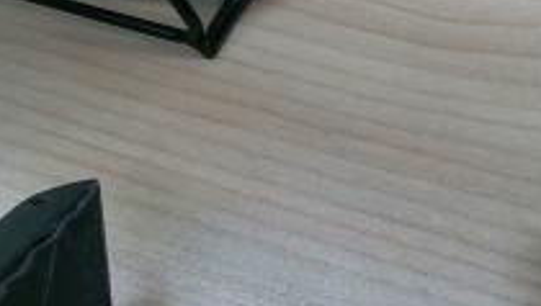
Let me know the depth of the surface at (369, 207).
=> 0.109 metres.
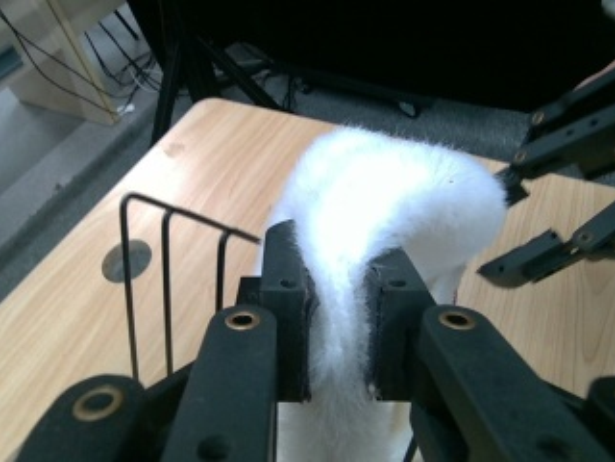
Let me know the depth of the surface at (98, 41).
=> 1.839 metres.
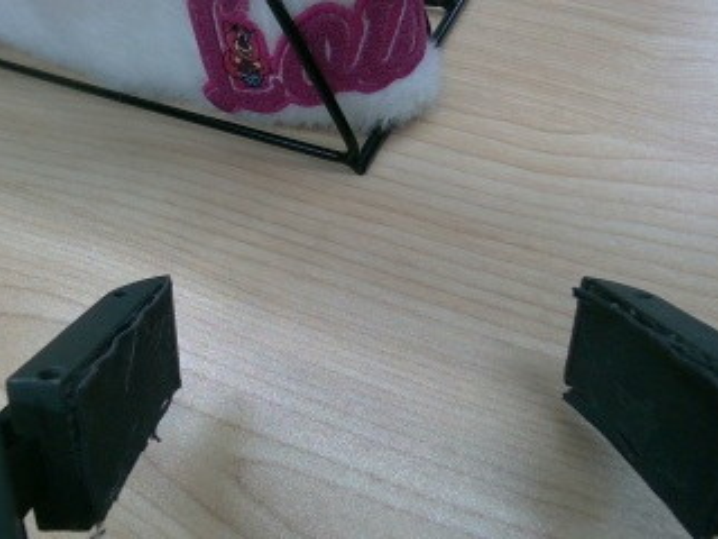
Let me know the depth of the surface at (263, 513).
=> 0.098 metres.
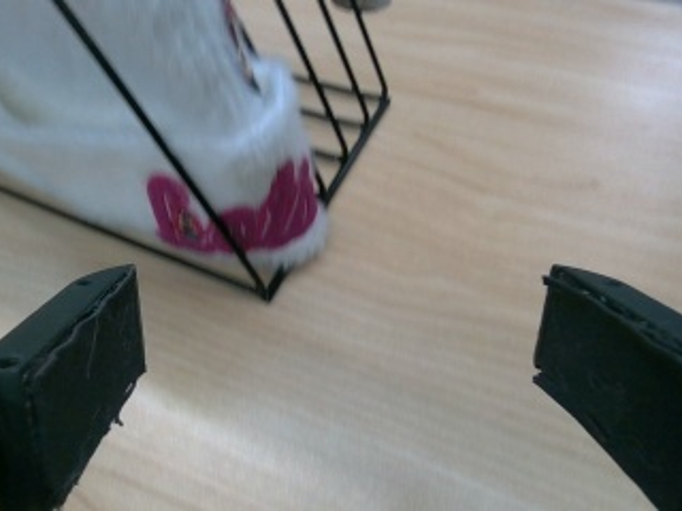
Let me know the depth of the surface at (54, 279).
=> 0.196 metres.
